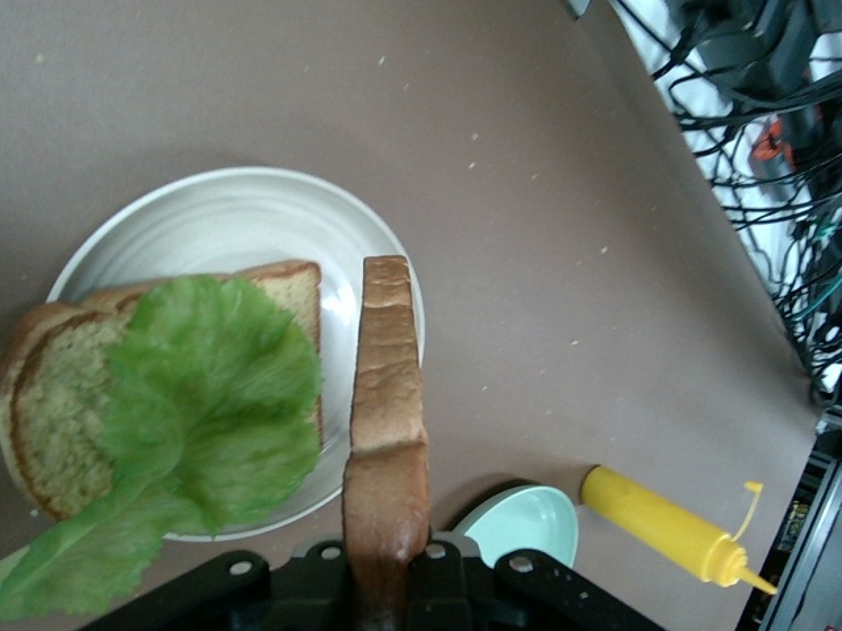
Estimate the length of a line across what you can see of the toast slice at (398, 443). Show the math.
Physical size ~ 1.7 cm
Edge pixels: (351, 443), (426, 443)
Apparent size = 426 - 351 = 75 px
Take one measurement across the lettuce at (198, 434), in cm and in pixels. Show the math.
Physical size ~ 12.9 cm
Edge pixels: (125, 594), (264, 294)
Apparent size = sqrt((264 - 125)**2 + (594 - 294)**2) = 331 px
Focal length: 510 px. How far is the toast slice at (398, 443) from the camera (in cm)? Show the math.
Distance = focal length * physical size / apparent size = 510 * 1.7 / 75 = 11.6 cm
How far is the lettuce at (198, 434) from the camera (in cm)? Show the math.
Distance = focal length * physical size / apparent size = 510 * 12.9 / 331 = 19.9 cm
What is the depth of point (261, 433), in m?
0.220
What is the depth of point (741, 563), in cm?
44.5
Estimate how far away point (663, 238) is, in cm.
53.2
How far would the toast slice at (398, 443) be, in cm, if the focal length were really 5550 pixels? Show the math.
Distance = focal length * physical size / apparent size = 5550 * 1.7 / 75 = 125.8 cm
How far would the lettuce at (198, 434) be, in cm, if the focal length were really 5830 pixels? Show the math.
Distance = focal length * physical size / apparent size = 5830 * 12.9 / 331 = 227.2 cm
